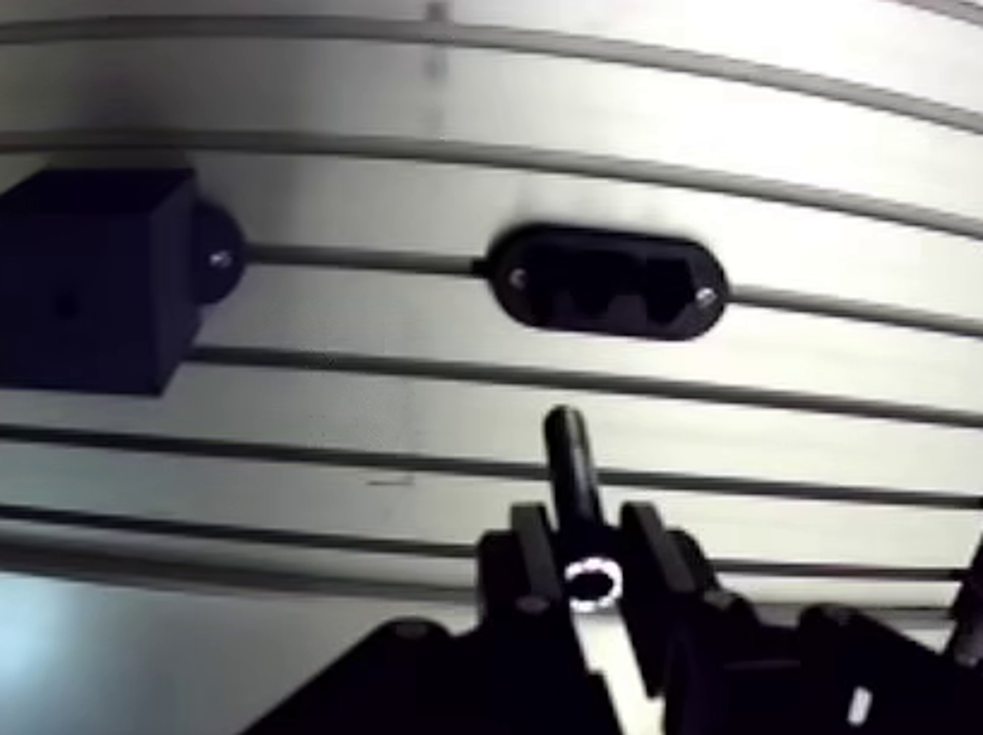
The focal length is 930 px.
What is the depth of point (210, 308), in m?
0.40
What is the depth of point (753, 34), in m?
0.33
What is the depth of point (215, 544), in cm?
47.0
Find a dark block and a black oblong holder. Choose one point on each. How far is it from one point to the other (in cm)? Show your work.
Dark block: at (80, 279), depth ≈ 32.4 cm
Black oblong holder: at (606, 279), depth ≈ 37.0 cm
Offset across the image ≈ 20.3 cm
Depth offset = 37.0 − 32.4 = 4.6 cm
Distance = √(offset across the image² + depth offset²) = √(20.3² + 4.6²) = 20.8 cm
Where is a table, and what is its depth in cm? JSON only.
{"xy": [368, 138], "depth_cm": 36.9}
